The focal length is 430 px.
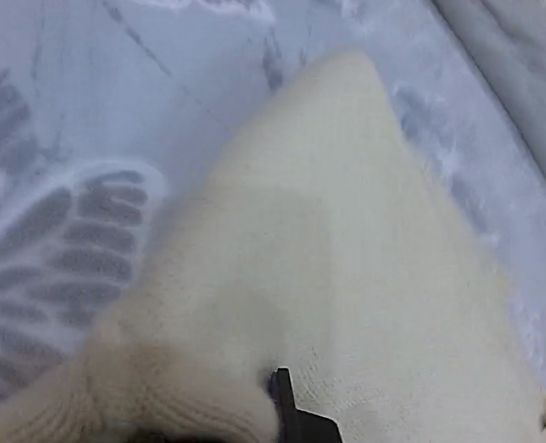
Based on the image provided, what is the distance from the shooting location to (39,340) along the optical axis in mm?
86

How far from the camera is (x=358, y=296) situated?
6.42 inches

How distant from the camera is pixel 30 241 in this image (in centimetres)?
9.3

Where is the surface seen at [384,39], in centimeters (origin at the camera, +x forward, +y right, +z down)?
(33.5, 9.5, -15.7)

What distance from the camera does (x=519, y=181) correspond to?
0.49m

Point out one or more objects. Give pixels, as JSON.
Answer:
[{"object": "cream knitted sweater", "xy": [343, 237]}]

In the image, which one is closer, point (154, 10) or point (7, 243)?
point (7, 243)

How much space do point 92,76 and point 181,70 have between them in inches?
1.48

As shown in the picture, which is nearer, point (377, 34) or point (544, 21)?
point (377, 34)

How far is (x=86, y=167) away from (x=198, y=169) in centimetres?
3.9

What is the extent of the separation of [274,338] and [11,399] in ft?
0.26

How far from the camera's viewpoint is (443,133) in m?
0.33

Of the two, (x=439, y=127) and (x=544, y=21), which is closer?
(x=439, y=127)

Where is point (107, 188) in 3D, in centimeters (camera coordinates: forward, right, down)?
(11.4, -4.6, -1.0)

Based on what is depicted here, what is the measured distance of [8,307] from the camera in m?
0.08

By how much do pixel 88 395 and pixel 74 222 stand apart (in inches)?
1.76

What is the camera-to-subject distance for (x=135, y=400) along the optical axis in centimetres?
8.4

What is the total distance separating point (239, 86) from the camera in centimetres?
17.2
